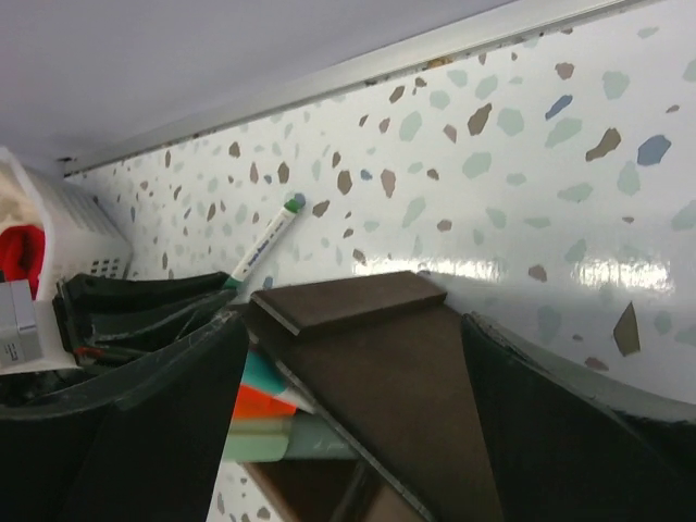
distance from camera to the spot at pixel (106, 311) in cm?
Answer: 33.6 centimetres.
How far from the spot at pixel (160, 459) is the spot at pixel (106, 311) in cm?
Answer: 29.8 centimetres.
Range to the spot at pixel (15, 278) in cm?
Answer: 45.8 centimetres.
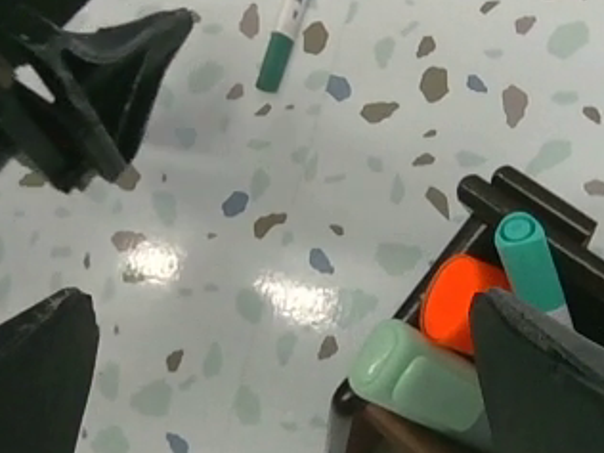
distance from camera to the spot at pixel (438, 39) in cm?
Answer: 38.3 centimetres.
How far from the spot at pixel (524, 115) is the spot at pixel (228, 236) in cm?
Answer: 16.1 centimetres.
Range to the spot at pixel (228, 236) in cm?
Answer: 39.6 centimetres.
